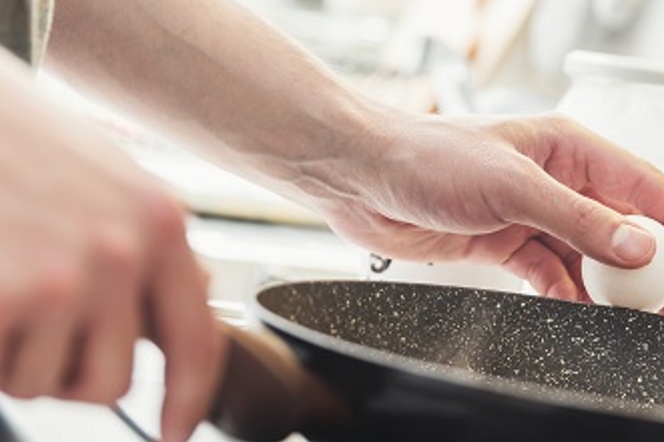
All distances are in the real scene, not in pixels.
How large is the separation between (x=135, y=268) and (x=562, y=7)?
4.38 feet

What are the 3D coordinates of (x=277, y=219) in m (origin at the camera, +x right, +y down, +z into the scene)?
(-0.05, 0.00, 1.43)

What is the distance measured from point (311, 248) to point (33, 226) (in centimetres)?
96

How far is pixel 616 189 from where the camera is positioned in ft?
2.62

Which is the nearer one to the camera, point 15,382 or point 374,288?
point 15,382

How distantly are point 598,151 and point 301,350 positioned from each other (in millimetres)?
372

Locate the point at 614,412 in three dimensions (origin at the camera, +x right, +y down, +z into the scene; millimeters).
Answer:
(77, 52, 407)

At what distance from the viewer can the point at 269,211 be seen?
143 centimetres

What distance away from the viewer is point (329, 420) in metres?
0.47

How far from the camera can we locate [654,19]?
158 centimetres

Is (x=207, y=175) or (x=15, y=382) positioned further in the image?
(x=207, y=175)

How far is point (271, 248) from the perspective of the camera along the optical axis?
1228 mm

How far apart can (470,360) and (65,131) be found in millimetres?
355

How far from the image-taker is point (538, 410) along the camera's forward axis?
16.2 inches

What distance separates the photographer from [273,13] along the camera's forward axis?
2.31 metres

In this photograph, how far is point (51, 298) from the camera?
328 mm

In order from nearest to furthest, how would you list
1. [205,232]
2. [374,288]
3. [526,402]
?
[526,402]
[374,288]
[205,232]

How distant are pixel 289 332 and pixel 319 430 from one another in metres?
0.03

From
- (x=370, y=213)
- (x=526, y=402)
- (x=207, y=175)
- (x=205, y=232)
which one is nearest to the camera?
(x=526, y=402)

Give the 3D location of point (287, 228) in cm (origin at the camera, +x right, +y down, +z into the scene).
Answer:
(-4, 1, 143)

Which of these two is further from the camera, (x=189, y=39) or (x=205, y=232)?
(x=205, y=232)

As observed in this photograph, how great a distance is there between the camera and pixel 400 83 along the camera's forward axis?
5.86 ft

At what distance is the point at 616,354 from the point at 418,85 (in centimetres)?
108
